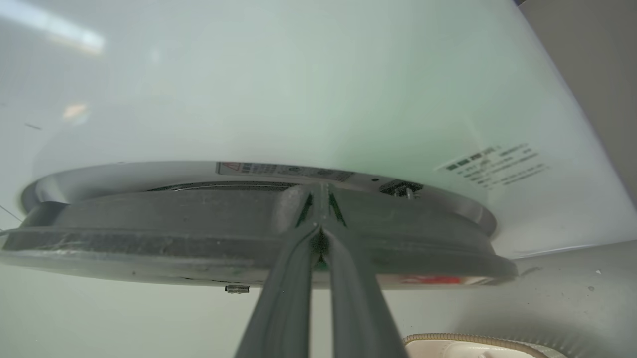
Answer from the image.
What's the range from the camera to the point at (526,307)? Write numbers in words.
seventeen inches
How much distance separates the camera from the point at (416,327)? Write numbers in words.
twenty inches
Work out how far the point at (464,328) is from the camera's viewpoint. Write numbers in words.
eighteen inches
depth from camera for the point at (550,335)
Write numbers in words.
sixteen inches
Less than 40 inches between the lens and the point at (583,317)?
yes
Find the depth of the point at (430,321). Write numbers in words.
nineteen inches
